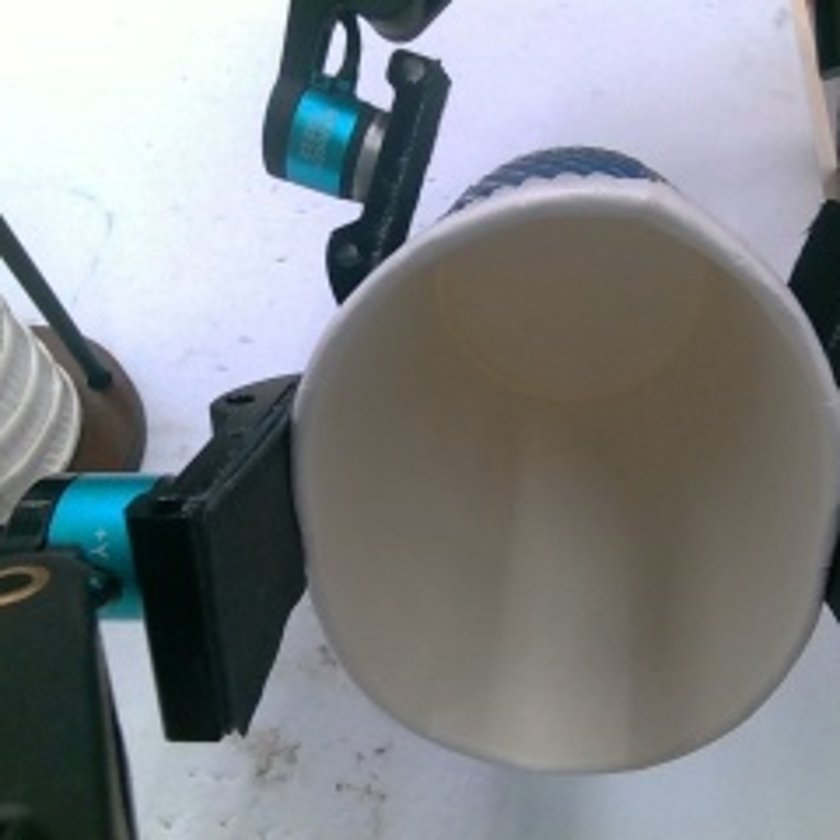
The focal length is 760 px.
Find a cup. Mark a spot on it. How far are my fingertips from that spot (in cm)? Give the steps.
Where the fingertips would meet: at (548, 469), depth ≈ 11.4 cm
Cup: at (568, 414), depth ≈ 15.8 cm
Forward = object depth − fingertip depth = 15.8 − 11.4 = 4.4 cm
Right of the fingertips ≈ 0.8 cm
Down from the fingertips ≈ -0.8 cm
Total distance = √(forward² + right² + down²) = √(4.4² + 0.8² + (-0.8)²) = 4.5 cm
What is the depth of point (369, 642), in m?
0.095
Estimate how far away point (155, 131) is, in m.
0.359
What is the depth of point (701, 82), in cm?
36.9
